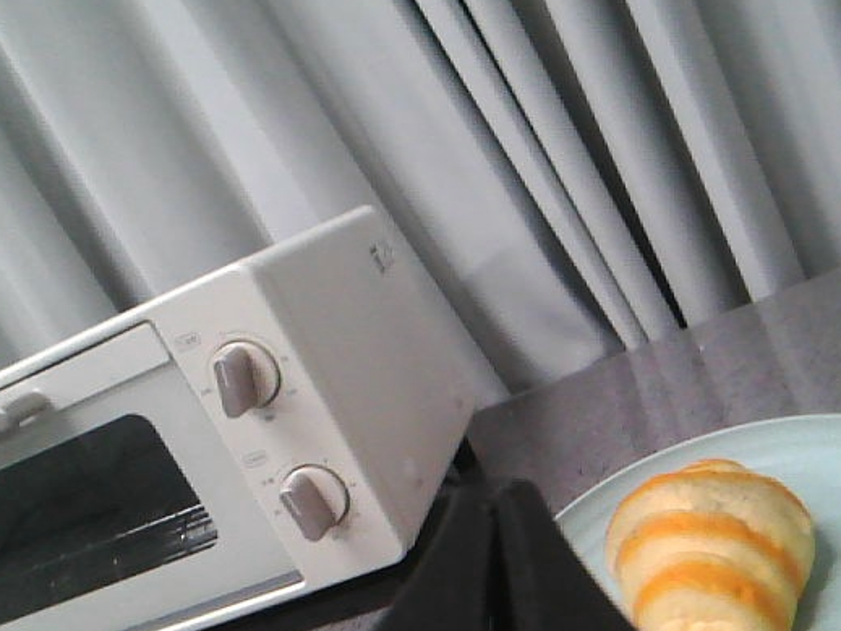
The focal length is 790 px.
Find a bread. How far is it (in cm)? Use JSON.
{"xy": [710, 547], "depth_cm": 28.3}
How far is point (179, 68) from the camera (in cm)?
70.6
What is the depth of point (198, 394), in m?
0.410
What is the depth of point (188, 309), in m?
0.395
